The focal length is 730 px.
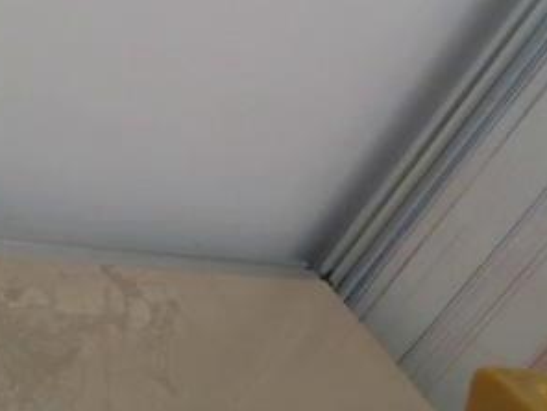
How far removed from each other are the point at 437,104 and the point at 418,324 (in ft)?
0.890

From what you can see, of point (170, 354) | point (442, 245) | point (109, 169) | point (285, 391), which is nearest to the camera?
point (170, 354)

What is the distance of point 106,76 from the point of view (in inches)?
25.97

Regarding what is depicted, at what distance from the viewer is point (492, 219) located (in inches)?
34.70

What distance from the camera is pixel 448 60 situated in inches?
36.54

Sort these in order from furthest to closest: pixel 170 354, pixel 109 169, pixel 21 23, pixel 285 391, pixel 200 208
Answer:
pixel 200 208 > pixel 109 169 > pixel 285 391 > pixel 170 354 > pixel 21 23

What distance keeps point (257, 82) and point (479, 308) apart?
36.8cm

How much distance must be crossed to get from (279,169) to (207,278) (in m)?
0.191

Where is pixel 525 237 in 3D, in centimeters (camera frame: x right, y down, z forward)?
(27.8, 3.4, 85.7)

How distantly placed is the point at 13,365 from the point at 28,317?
5.7 cm

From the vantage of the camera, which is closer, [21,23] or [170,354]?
[21,23]

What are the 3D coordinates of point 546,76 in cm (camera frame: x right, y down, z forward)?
(30.6, -14.7, 85.8)

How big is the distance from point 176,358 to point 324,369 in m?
0.191

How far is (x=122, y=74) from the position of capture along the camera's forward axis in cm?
66.8

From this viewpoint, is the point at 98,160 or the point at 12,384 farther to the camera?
the point at 98,160

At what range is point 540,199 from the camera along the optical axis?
2.792 ft

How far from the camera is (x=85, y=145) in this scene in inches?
27.52

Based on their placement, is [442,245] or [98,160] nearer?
[98,160]

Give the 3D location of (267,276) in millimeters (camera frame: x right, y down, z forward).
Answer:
(-10, 81, 856)

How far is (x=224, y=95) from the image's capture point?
76.1 cm

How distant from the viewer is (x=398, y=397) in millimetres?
805

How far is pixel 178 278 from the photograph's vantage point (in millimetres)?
734

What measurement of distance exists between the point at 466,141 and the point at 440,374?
0.277 metres
